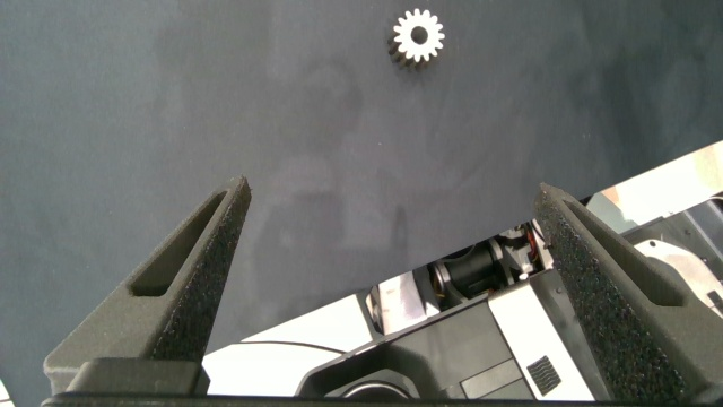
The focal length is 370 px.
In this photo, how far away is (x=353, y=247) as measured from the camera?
32.6 cm

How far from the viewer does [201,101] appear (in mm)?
299

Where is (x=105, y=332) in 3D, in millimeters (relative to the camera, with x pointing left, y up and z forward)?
(47, -24, 67)

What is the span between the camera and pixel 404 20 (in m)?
0.294

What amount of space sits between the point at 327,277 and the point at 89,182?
0.677ft

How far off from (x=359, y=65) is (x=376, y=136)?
63mm

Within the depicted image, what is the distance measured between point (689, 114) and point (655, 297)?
1.343 ft

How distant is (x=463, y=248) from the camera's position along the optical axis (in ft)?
1.124

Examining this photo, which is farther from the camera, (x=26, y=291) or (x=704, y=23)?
(x=704, y=23)

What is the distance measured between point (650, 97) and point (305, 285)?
1.260ft

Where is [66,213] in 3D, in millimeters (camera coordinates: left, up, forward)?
(234, -8, 288)

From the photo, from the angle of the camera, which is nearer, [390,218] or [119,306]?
[119,306]

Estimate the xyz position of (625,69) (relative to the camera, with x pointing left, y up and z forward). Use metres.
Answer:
(-0.260, 0.132, 0.358)

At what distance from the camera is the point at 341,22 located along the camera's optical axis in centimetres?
31.2

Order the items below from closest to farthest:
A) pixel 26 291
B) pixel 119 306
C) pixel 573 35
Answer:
pixel 119 306
pixel 26 291
pixel 573 35

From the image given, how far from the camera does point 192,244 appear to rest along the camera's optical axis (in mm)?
93

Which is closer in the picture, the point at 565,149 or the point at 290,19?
the point at 290,19

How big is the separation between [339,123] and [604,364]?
26.6 centimetres

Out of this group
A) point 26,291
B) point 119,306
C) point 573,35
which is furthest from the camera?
point 573,35

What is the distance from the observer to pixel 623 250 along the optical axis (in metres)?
0.092

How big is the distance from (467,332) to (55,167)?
0.396 meters

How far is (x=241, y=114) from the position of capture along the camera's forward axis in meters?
0.305

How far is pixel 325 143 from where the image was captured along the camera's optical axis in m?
0.317
